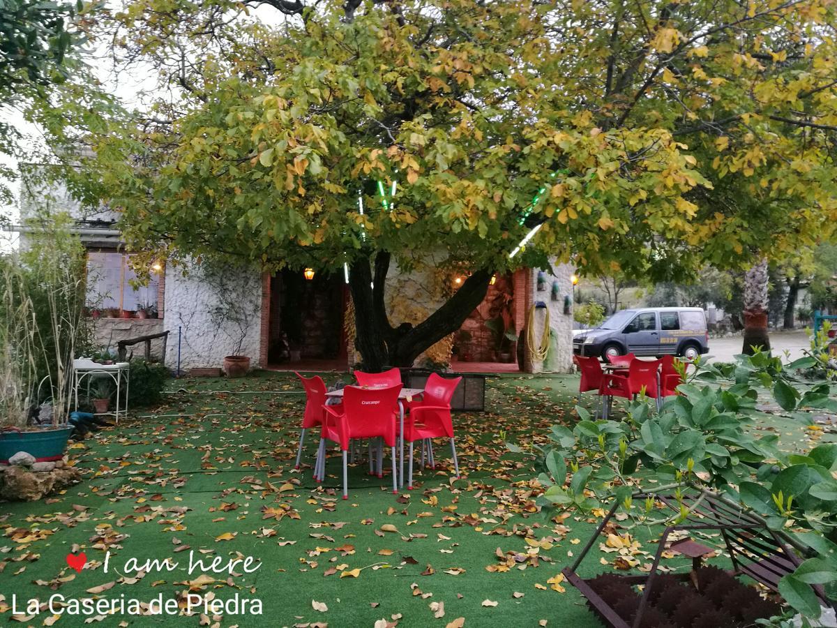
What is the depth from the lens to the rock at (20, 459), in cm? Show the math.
Edge pixels: (8, 459), (36, 461)
True size parallel to the image plane ≈ 22.6 cm
Size in the image = √((36 − 8)² + (461 − 459)²) = 28 px
Focal length ≈ 590 px
Depth = focal length × true size ÷ size in the image = 590 × 22.6 ÷ 28 = 476.2 cm
